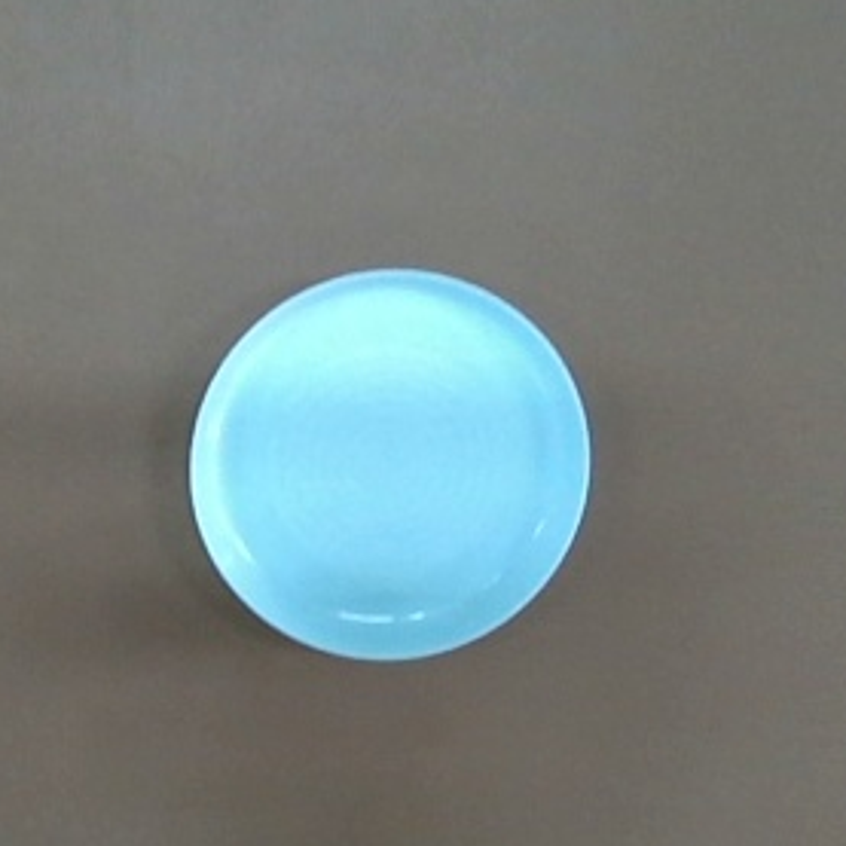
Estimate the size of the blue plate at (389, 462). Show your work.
True size ≈ 18.7 cm
Opposite edges: (187, 465), (590, 465)
Apparent size = 590 - 187 = 403 px
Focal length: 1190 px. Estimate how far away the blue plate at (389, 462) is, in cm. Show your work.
Depth = focal length · true size / apparent size = 1190 · 18.7 / 403 = 55.2 cm
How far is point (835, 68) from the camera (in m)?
0.520
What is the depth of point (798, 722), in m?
0.603
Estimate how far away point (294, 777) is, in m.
0.609
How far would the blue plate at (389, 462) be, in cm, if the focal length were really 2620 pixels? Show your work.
Depth = focal length · true size / apparent size = 2620 · 18.7 / 403 = 121.6 cm
